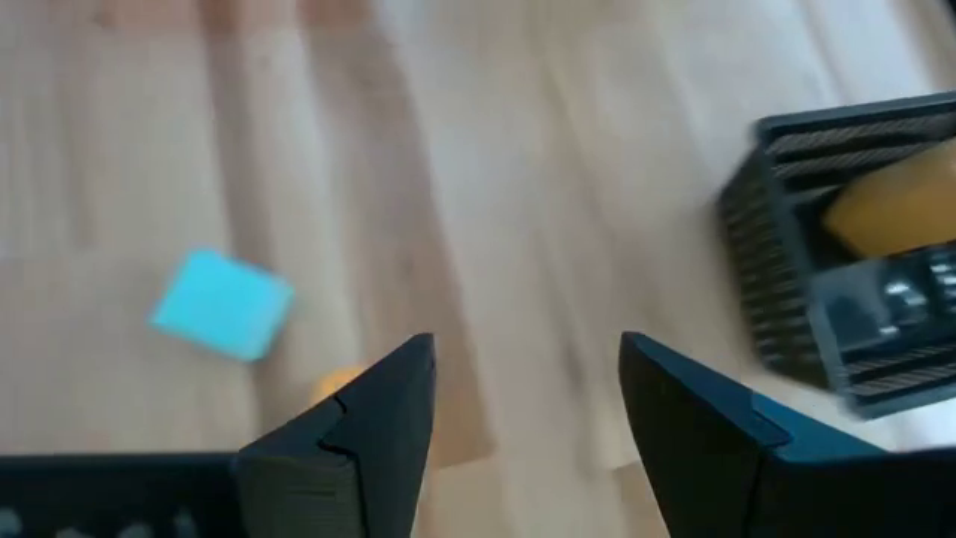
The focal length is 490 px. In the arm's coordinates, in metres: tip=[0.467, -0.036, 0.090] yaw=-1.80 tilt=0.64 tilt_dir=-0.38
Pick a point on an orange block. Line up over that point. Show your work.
Orange block: at (889, 211)
Where the gripper would land: (487, 377)
Error right in the picture ≈ 0.174 m
Error up in the picture ≈ 0.070 m
Picture right, in the arm's axes = (cos(yaw), sin(yaw)) = (cos(-1.80), sin(-1.80)) = (-0.227, -0.974)
Picture up, in the arm's axes = (-sin(yaw), cos(yaw)) = (0.974, -0.227)
Move = error right × picture right + error up × picture up = 0.174 × (-0.227, -0.974) + 0.070 × (0.974, -0.227) = (0.029, -0.185) m
New position = tip + move = (0.467, -0.036) + (0.029, -0.185) = (0.496, -0.221) m
Length of the move = √(0.029² + (-0.185)²) = 0.187 m
Lined up already (within 0.02 m)? 0.187 ≥ 0.02, so no
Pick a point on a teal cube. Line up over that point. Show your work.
Teal cube: at (221, 304)
Where the gripper would land: (487, 377)
Error right in the picture ≈ -0.096 m
Error up in the picture ≈ 0.022 m
Picture right, in the arm's axes = (cos(yaw), sin(yaw)) = (cos(-1.80), sin(-1.80)) = (-0.227, -0.974)
Picture up, in the arm's axes = (-sin(yaw), cos(yaw)) = (0.974, -0.227)
Move = error right × picture right + error up × picture up = -0.096 × (-0.227, -0.974) + 0.022 × (0.974, -0.227) = (0.043, 0.089) m
New position = tip + move = (0.467, -0.036) + (0.043, 0.089) = (0.510, 0.053) m
Length of the move = √(0.043² + 0.089²) = 0.099 m
Lined up already (within 0.02 m)? 0.099 ≥ 0.02, so no
